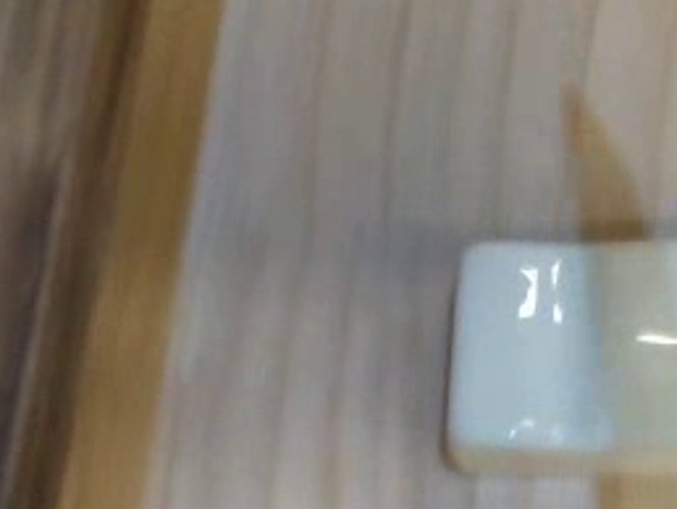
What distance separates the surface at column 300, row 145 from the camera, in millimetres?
342 millimetres
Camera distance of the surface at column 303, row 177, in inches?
13.4 inches
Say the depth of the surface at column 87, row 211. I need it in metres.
0.233 metres
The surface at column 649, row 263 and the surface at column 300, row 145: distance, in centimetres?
8.3 centimetres
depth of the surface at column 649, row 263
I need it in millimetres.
299 millimetres
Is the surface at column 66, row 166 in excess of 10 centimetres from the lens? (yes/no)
yes
